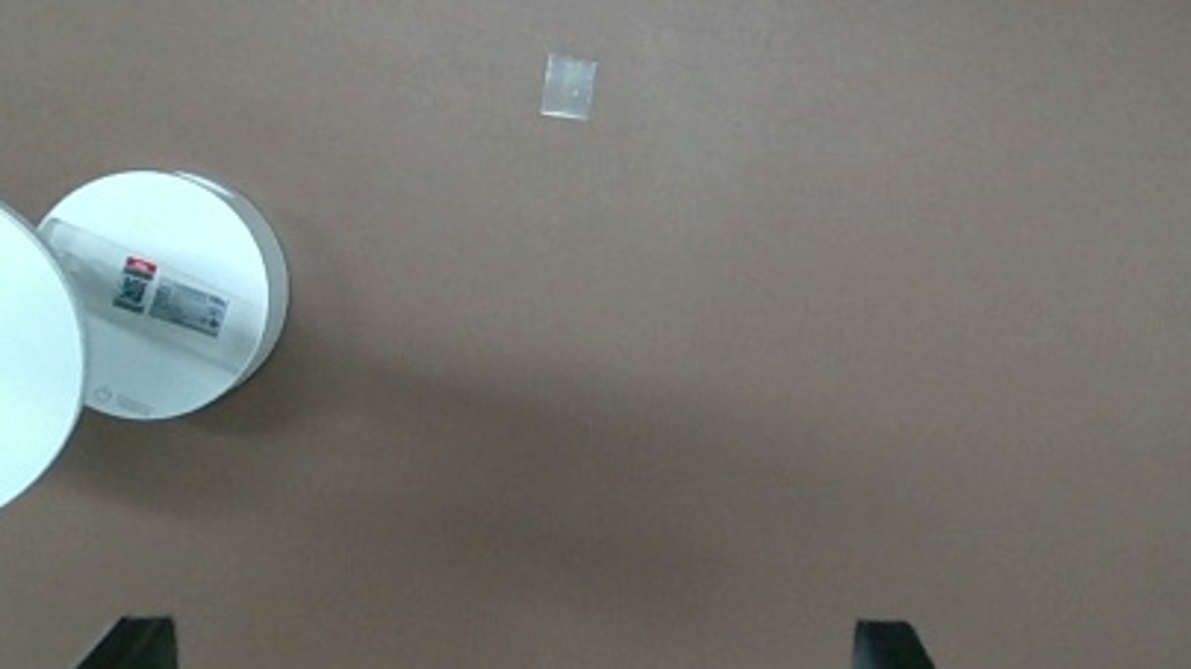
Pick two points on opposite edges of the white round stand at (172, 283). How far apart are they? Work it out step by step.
Physical size: about 11.1 cm
Edges: (141, 173), (206, 403)
Size in pixels = sqrt((206 - 141)^2 + (403 - 173)^2) = 239 px
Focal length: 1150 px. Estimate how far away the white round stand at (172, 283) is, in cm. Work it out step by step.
Depth = focal length * physical size / size in pixels = 1150 * 11.1 / 239 = 53.4 cm
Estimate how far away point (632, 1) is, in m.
0.564
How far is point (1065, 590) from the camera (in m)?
0.580
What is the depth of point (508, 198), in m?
0.567
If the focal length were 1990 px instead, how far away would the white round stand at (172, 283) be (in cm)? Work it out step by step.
Depth = focal length * physical size / size in pixels = 1990 * 11.1 / 239 = 92.4 cm
